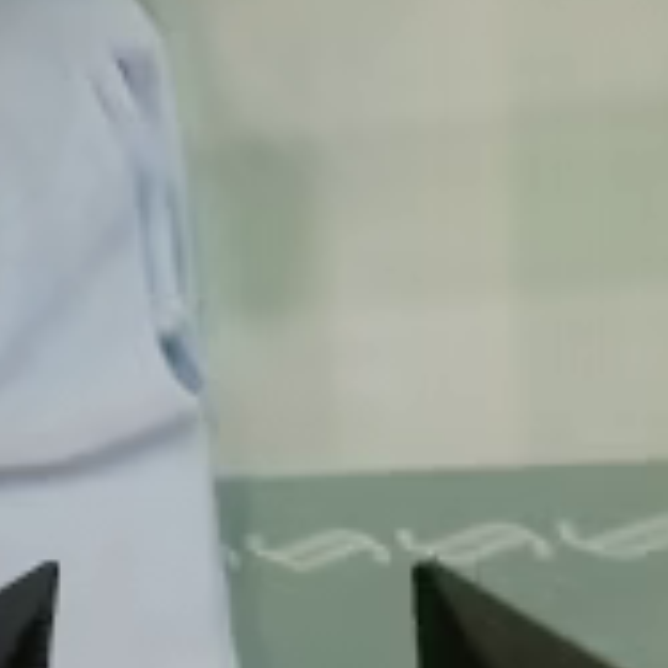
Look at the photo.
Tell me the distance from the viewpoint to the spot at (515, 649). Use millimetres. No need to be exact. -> 160
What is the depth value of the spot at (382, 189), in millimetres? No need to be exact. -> 261
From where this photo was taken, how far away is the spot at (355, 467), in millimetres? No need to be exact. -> 276
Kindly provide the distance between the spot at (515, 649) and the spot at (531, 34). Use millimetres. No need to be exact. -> 135
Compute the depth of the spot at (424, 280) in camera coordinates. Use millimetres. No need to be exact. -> 264
